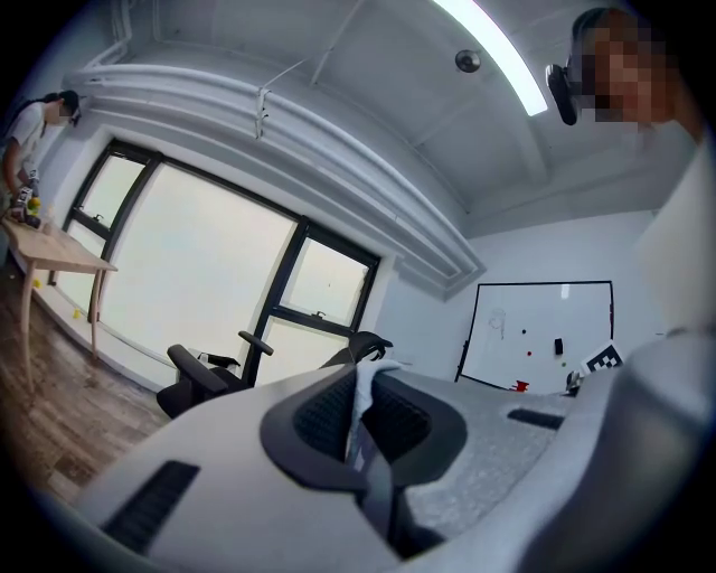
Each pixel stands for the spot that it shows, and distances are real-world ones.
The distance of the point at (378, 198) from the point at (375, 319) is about 1.1 metres.
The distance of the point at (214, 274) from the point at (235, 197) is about 0.7 metres.
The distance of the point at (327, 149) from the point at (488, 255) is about 2.1 metres.
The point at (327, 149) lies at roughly 1.0 metres from the camera.
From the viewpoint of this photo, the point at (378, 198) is 1.3 metres away.
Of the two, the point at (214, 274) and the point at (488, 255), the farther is the point at (488, 255).
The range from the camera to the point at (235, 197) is 1.2 metres.
